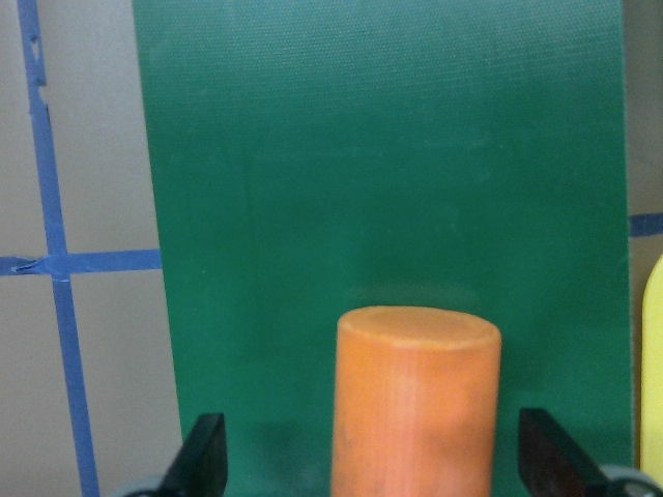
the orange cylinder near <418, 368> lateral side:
right
